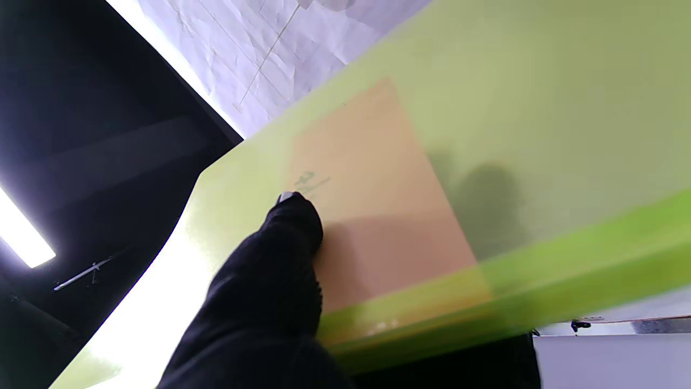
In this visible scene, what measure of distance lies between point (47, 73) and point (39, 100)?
0.851 feet

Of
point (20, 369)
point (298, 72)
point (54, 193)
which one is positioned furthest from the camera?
point (54, 193)

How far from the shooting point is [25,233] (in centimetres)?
133.4

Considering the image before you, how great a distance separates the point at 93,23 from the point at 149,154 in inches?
53.55

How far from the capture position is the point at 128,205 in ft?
6.952

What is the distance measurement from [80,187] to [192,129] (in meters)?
0.984

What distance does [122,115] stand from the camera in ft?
7.771

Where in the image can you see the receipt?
[372,200]

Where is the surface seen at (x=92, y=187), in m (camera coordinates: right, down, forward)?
(-1.680, -0.134, 1.990)

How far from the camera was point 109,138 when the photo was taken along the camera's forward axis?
87.09 inches

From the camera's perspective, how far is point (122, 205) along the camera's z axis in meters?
2.088

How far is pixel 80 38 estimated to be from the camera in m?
2.422

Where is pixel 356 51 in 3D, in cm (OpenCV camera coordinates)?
(3.3, -30.8, 58.4)

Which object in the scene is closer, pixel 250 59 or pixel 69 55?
pixel 250 59

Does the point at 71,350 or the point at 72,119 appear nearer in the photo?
the point at 71,350

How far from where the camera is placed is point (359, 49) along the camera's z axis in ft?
1.905

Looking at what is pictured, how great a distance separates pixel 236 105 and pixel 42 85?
236.7 cm

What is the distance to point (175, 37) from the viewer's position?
2.471ft
